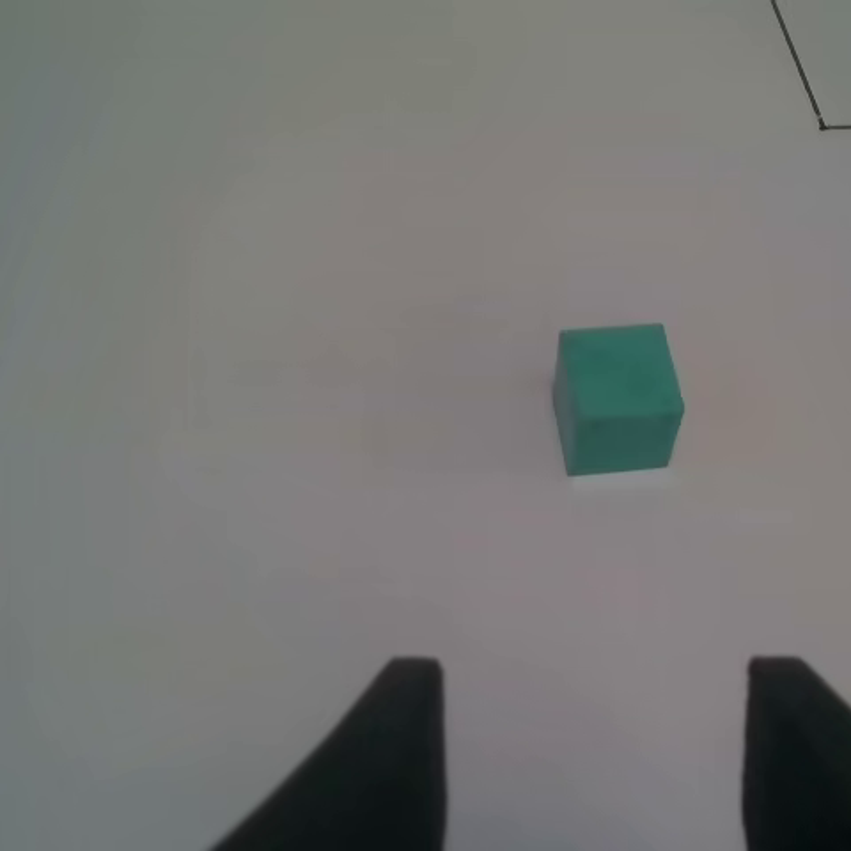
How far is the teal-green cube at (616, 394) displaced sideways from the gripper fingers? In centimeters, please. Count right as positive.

+1.2

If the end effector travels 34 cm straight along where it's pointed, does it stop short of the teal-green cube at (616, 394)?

nope

